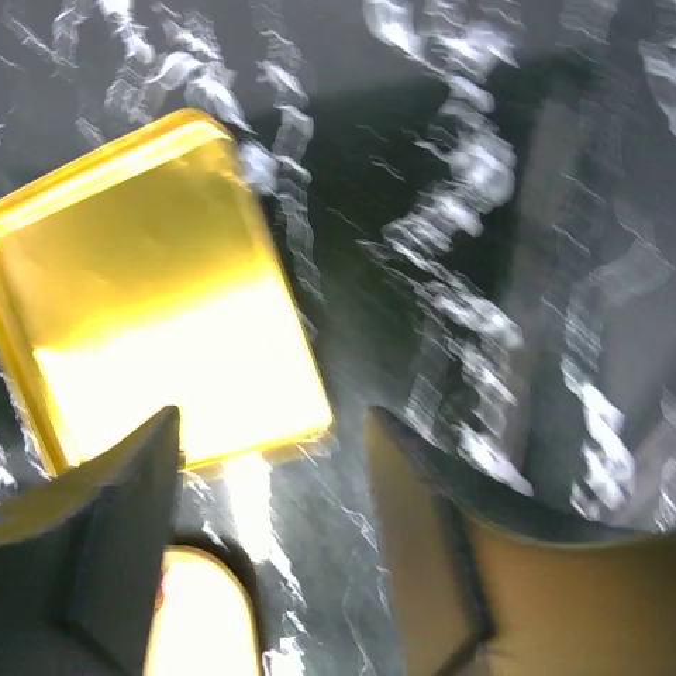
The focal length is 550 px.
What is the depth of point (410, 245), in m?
0.27
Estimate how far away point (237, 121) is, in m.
0.27
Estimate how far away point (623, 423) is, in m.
0.26
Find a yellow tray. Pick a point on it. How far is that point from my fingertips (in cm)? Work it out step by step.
Where the fingertips would meet: at (272, 416), depth: about 14.9 cm
Yellow tray: at (124, 278), depth: about 30.7 cm
Ahead = object depth - fingertip depth = 30.7 - 14.9 = 15.8 cm
Right of the fingertips: about -8.4 cm
Down from the fingertips: about -5.6 cm
Total distance = sqrt(ahead^2 + right^2 + down^2) = sqrt(15.8^2 + (-8.4)^2 + (-5.6)^2) = 18.7 cm
